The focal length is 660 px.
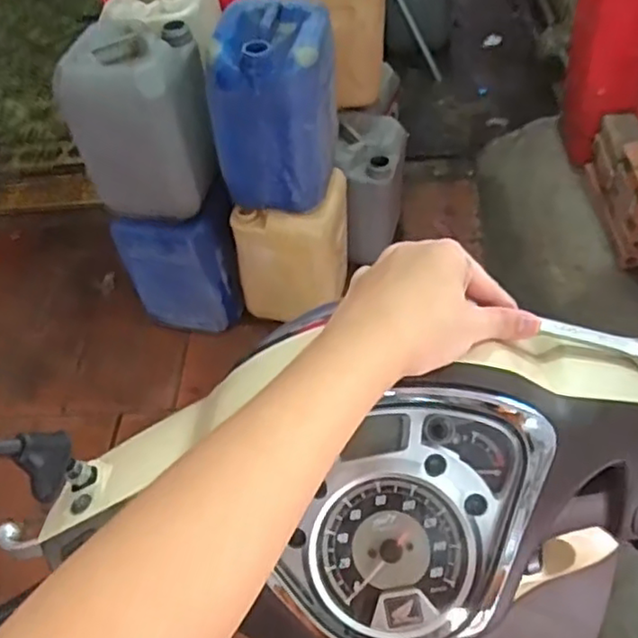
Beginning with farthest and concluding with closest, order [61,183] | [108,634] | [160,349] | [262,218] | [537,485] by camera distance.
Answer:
[61,183], [160,349], [262,218], [537,485], [108,634]

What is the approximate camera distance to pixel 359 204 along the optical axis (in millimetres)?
1779

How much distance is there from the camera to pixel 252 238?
64.25 inches

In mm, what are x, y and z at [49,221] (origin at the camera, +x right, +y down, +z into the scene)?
(-902, -324, 2198)

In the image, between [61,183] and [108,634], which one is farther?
[61,183]

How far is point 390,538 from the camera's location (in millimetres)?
388

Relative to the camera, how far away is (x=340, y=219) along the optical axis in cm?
169.6

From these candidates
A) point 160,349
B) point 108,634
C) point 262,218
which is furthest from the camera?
point 160,349

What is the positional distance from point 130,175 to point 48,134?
1322 millimetres

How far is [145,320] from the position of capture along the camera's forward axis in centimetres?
184.9

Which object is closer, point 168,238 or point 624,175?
point 168,238

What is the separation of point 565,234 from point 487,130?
2.001ft

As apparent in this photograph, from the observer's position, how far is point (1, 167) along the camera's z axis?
2.423 metres

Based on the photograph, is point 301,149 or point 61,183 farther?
point 61,183

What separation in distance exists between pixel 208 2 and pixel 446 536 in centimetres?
155.2

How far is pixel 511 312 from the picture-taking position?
402 mm

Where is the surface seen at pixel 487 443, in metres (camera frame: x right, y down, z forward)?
(0.102, 0.075, 0.395)

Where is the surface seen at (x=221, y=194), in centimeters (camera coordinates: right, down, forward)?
(-23.7, -30.2, 161.0)

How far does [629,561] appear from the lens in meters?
1.201

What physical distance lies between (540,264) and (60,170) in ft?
6.139

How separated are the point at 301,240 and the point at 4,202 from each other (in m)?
1.403

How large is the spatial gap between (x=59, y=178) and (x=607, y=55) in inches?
78.83

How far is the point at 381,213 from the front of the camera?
178.2cm
